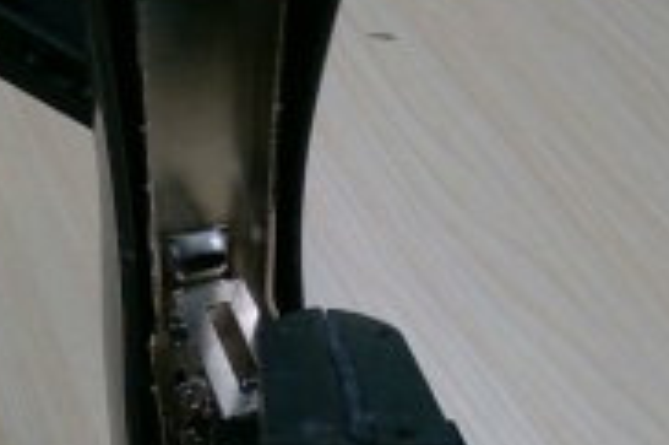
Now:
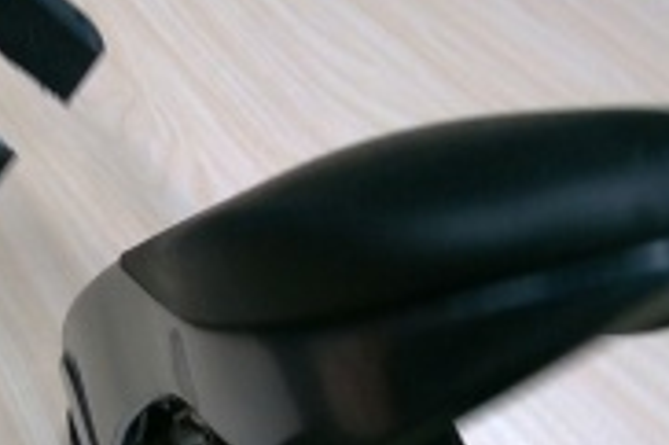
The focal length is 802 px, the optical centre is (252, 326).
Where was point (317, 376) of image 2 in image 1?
moved
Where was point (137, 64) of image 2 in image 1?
hidden
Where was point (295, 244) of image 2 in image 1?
moved
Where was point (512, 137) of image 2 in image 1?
moved
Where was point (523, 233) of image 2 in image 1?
moved
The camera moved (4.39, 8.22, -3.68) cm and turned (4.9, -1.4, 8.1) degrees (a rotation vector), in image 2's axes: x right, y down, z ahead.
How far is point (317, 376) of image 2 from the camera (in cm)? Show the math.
Same point in image 1: it moved, so can't triangulate
Depth ~ 7.1 cm
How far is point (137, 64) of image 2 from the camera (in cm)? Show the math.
Same point in image 1: hidden, so can't triangulate
Depth ~ 41.4 cm
